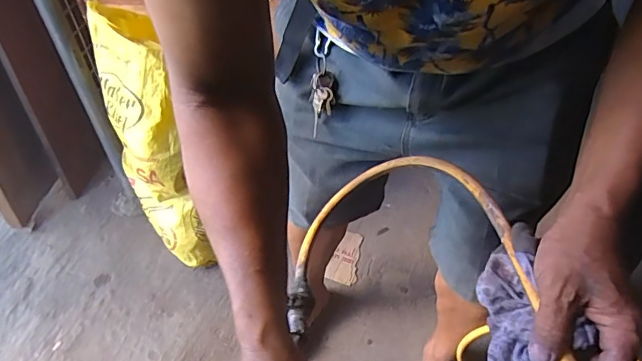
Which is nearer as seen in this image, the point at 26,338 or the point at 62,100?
the point at 26,338

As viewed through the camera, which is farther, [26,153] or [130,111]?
[26,153]

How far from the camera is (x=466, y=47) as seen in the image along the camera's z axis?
436 mm

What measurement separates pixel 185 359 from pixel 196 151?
835 mm

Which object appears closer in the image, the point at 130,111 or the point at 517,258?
the point at 517,258

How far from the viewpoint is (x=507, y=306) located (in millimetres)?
413

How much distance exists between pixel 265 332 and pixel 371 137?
0.362 meters

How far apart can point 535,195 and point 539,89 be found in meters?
0.138

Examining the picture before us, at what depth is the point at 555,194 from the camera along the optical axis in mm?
637

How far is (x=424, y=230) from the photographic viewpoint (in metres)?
1.357

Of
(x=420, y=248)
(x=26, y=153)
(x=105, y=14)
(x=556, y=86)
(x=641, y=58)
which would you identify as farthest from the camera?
(x=26, y=153)

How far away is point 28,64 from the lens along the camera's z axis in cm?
128.2

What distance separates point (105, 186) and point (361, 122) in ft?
3.961

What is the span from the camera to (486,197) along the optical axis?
470 mm

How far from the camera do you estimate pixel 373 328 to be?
3.751 ft

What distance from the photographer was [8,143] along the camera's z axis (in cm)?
135.6

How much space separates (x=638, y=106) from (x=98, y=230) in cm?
143.1

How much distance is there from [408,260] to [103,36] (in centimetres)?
92.4

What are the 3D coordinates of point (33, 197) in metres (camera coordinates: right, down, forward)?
(-0.908, 0.054, 1.493)

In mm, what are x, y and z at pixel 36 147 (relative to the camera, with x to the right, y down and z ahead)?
(-901, -103, 1495)

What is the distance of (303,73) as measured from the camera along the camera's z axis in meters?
0.673

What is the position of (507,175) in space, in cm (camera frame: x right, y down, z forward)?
(23.6, -0.6, 59.9)

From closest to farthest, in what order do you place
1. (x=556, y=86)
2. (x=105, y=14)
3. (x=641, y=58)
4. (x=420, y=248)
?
(x=641, y=58), (x=556, y=86), (x=105, y=14), (x=420, y=248)
